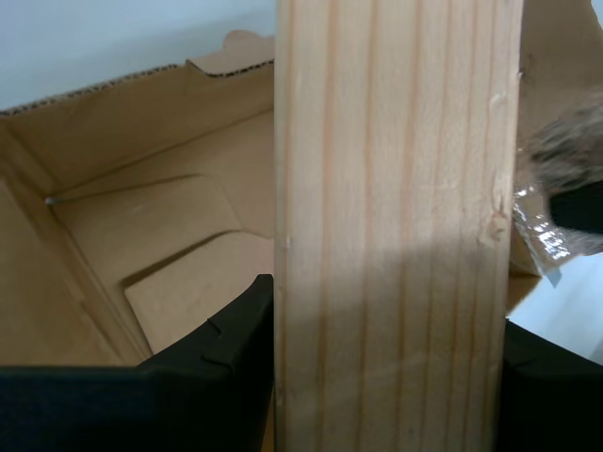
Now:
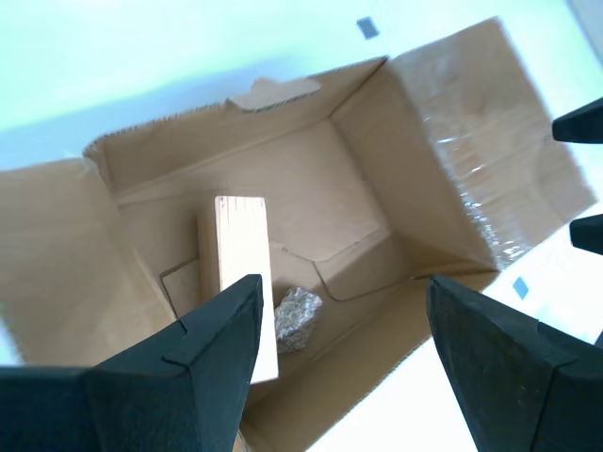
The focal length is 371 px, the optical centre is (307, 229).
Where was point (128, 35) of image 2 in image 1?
out of view
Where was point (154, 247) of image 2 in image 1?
[112, 250]
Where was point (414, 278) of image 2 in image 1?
hidden
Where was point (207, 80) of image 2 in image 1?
[179, 37]
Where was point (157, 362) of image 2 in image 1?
on the gripper
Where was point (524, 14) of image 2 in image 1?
out of view
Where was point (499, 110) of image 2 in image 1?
[554, 75]
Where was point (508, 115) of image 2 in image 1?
[565, 81]
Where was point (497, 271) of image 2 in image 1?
[534, 279]
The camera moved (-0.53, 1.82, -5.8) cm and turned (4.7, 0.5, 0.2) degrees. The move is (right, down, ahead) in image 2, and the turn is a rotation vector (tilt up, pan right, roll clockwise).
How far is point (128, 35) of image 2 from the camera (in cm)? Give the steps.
Match in image 1: out of view, so can't triangulate
Depth by eye ≈ 31.0 cm
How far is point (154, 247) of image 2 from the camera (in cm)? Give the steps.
Match in image 1: (112, 250)
Lens distortion: small
With the camera's turn undone = (112, 250) rotated by (-4.7, -0.5, -0.2) degrees = (106, 282)
Parallax in x = 106 − 154 = -48 px
Pixels from centre = 106 − 307 = -201 px
Depth = (focal length × move right − pixels from centre × move ahead) / parallax = (371 × (-0.53) − (-201) × (-5.8)) / (-48) = (-196.63 − 1165.8) / (-48) = -1362.43 / (-48) = 28.4 cm
